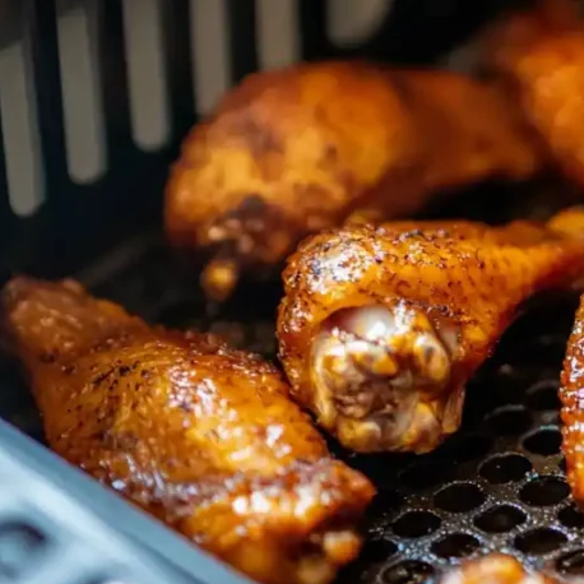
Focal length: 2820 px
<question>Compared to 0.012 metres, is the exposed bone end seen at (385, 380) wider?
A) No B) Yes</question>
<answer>B</answer>
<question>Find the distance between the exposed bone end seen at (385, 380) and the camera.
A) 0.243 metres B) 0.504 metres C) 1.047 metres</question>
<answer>B</answer>
